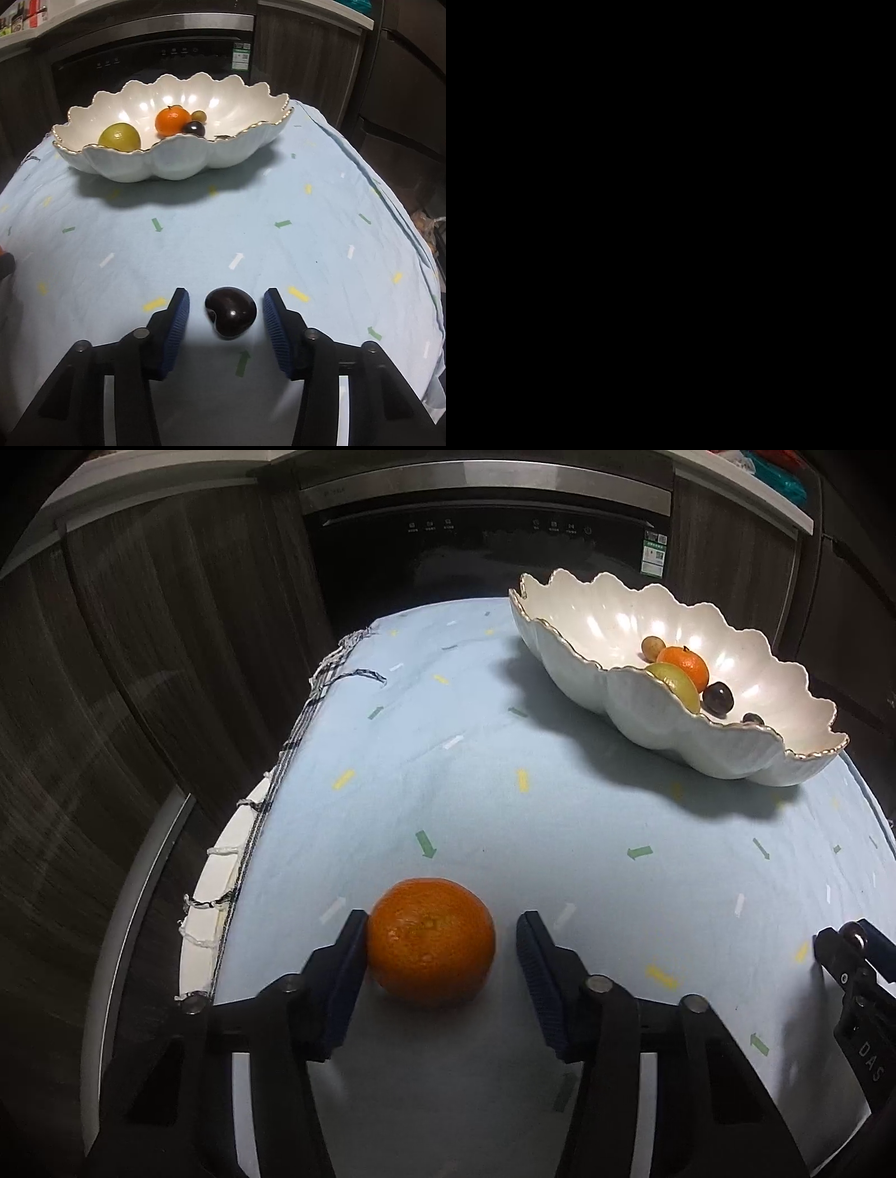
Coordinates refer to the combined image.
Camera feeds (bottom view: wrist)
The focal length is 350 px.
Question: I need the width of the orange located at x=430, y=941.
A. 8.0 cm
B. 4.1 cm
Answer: B

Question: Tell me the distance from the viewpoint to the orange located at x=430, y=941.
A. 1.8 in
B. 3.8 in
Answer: B

